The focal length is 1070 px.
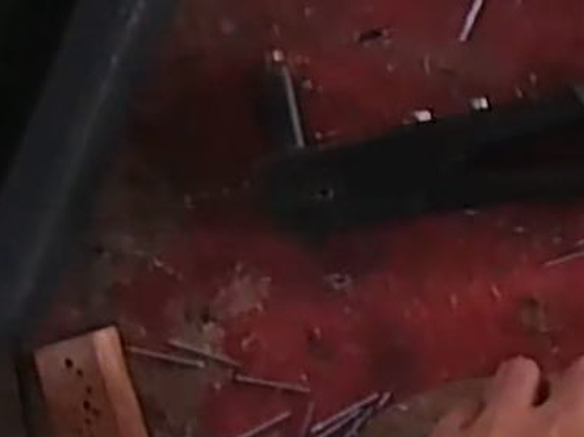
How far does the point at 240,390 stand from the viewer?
0.502m

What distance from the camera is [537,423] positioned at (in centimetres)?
40.3

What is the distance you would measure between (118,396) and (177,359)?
35 millimetres

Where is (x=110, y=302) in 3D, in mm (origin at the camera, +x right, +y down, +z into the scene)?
(-85, 40, 509)

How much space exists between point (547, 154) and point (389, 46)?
8.8 cm

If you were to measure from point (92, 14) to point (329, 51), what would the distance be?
107 mm

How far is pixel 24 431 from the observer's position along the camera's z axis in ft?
1.698

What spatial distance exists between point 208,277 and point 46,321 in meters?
0.077

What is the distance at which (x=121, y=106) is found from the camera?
19.37 inches

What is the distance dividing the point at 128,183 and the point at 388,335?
0.138 m

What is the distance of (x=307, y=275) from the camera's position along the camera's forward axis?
1.616 feet

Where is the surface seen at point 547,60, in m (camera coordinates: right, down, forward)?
(0.115, -0.072, 0.480)

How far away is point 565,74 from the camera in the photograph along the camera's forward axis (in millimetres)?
478

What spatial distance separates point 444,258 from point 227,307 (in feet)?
0.339

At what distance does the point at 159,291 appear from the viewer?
504mm

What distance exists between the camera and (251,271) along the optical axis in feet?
1.633

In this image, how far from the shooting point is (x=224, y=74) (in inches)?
19.58

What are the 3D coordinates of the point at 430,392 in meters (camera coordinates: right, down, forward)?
(0.064, 0.080, 0.490)
